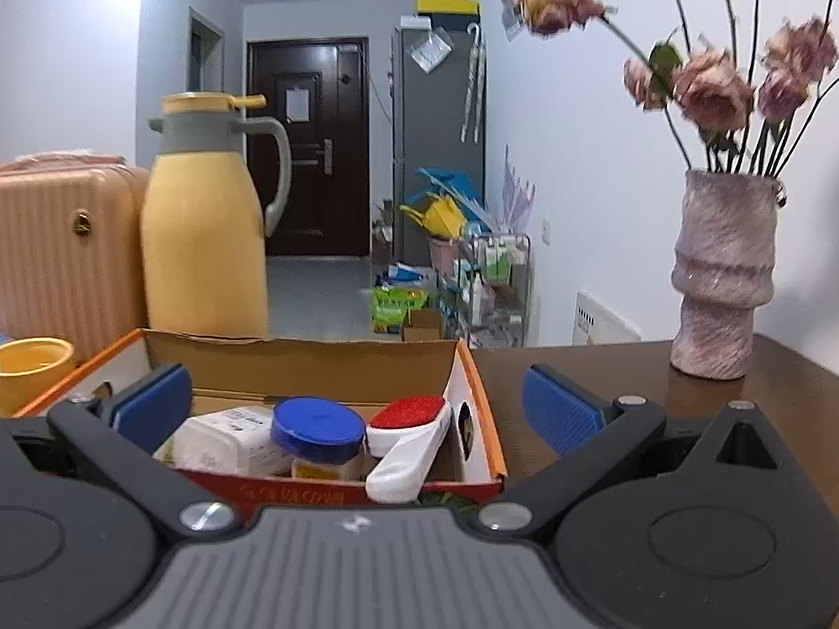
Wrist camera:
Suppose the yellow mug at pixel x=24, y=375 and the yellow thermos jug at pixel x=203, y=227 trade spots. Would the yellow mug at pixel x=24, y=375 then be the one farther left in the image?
no
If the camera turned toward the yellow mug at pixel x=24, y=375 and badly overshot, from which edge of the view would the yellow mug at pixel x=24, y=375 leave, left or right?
right
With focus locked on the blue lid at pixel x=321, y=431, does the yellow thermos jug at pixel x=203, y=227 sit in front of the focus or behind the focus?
behind the focus
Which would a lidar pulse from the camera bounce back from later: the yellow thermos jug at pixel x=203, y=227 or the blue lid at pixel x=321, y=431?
the yellow thermos jug
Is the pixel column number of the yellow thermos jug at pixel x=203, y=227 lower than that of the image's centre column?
yes
